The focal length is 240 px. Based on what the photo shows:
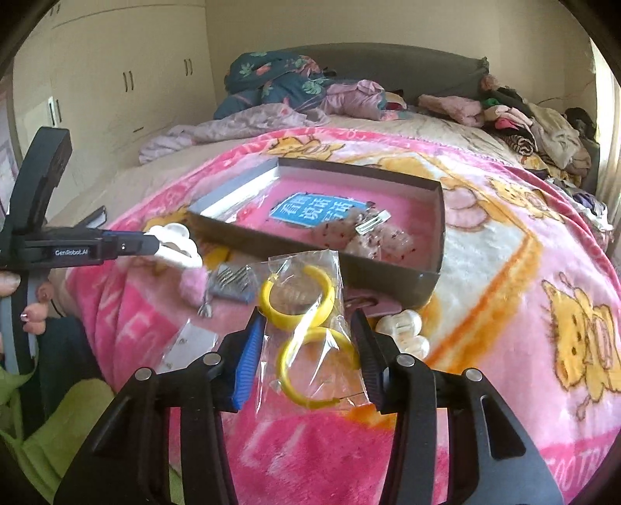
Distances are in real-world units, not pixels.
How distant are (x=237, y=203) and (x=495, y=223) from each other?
0.42 m

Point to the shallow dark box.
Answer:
(388, 274)

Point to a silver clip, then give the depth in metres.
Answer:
[371, 223], 0.243 metres

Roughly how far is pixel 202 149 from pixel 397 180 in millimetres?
809

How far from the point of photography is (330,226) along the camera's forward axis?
25.7cm

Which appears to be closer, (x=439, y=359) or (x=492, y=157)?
(x=439, y=359)

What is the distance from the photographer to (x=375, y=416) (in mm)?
139

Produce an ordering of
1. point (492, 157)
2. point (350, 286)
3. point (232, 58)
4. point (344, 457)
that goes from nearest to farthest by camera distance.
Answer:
point (344, 457)
point (350, 286)
point (492, 157)
point (232, 58)

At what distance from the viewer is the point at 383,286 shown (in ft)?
0.67

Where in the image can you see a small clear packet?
(190, 342)

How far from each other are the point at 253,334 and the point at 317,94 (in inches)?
54.56

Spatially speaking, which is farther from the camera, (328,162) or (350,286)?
(328,162)

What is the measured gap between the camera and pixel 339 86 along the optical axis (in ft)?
3.62

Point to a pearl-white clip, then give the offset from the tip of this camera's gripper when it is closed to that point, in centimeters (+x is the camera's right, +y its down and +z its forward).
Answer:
(404, 330), offset (7.1, 2.0, 3.3)

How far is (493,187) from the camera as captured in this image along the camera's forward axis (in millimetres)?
400

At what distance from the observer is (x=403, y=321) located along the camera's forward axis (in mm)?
167

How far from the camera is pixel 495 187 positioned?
40.2 cm

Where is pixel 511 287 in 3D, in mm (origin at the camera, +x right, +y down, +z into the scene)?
(228, 36, 192)

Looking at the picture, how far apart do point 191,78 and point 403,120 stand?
7.840 feet

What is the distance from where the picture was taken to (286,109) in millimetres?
973

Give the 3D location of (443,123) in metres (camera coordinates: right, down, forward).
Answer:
(0.805, -0.784, 1.093)
